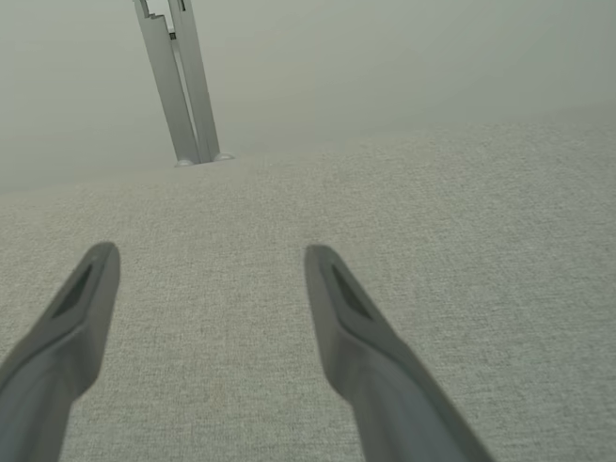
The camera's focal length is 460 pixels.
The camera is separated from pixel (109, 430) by 210 millimetres.
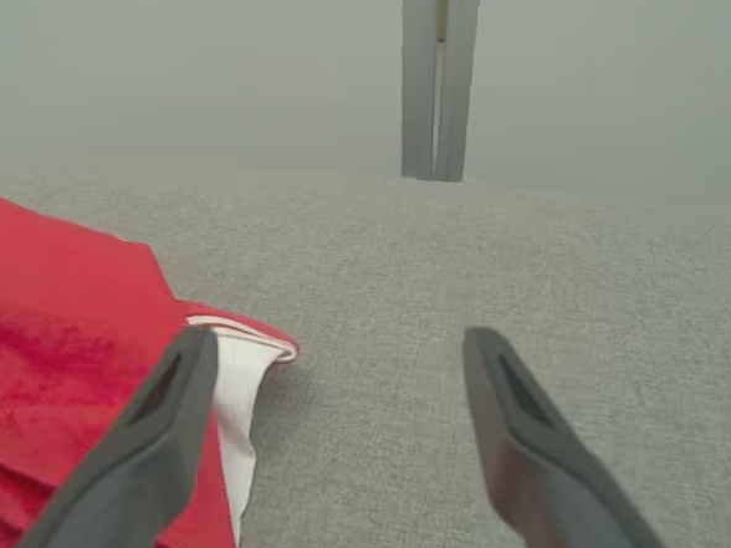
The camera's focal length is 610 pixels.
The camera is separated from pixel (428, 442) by 226 millimetres.
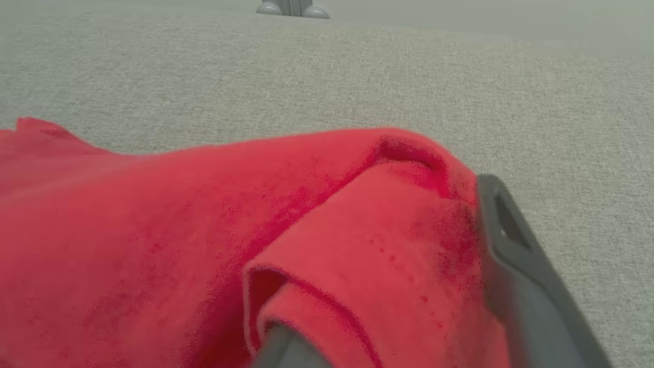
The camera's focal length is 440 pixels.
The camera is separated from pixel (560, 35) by 592 millimetres.
